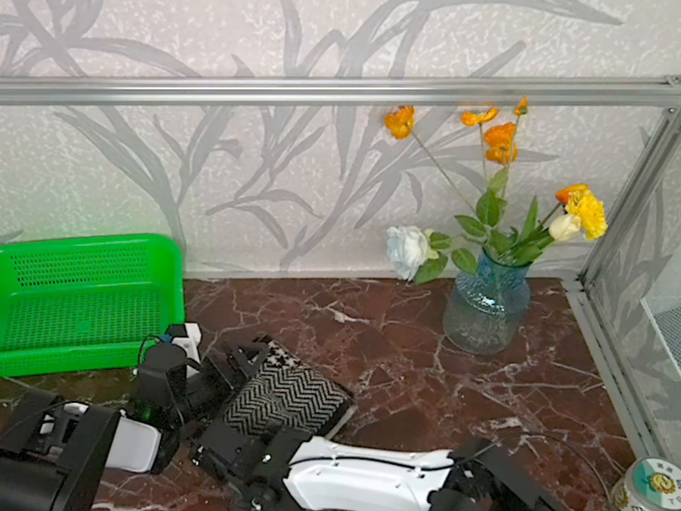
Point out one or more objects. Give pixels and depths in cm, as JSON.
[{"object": "artificial flowers bouquet", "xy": [508, 227], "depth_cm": 98.4}, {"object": "blue glass vase", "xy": [485, 307], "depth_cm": 103.2}]
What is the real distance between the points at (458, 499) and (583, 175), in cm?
82.6
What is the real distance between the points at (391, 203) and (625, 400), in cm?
52.3
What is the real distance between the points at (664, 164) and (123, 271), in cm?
94.6
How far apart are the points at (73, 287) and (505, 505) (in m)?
0.893
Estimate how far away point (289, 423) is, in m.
0.955
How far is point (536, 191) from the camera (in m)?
1.135
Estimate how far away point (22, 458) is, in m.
0.577
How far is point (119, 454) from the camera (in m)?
0.684
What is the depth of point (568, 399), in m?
1.064
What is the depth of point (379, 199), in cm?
115.3
